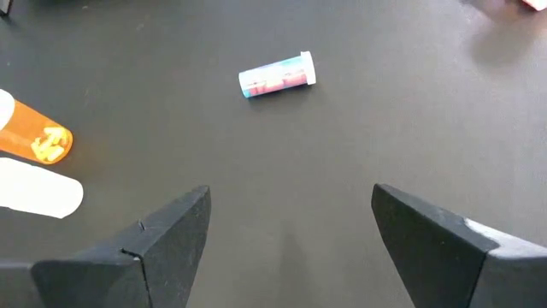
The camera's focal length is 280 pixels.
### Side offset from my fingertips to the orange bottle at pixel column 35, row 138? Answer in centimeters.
Left 21.6 centimeters

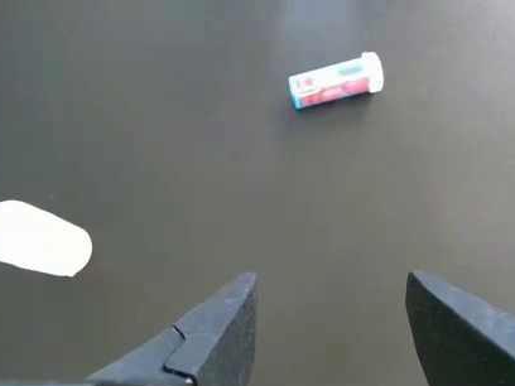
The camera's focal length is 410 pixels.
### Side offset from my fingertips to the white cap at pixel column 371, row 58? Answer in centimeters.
Right 3.6 centimeters

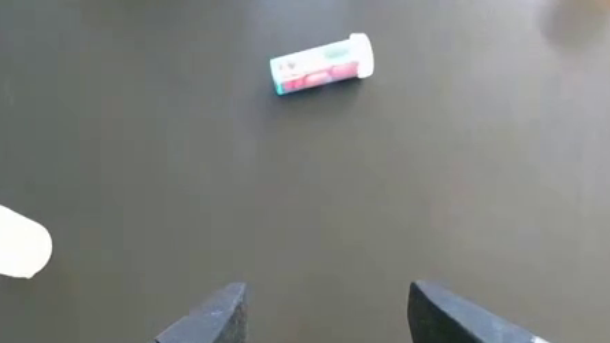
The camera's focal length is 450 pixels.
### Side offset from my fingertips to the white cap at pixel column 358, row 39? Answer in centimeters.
Right 2.8 centimeters

